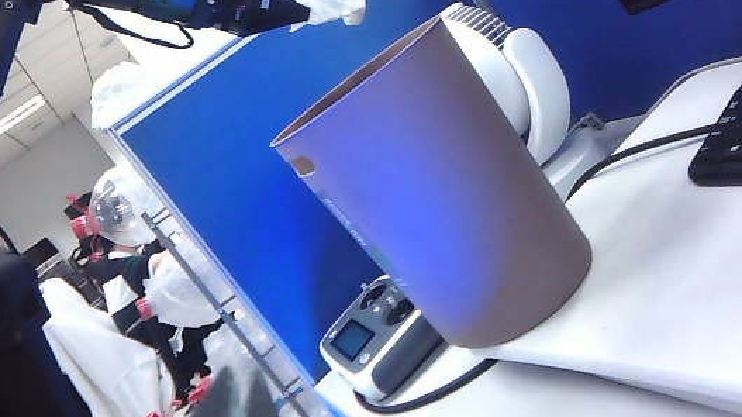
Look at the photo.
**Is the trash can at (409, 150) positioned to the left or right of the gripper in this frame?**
right

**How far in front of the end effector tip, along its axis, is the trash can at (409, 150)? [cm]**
36.9

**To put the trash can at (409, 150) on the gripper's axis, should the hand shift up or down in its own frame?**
down

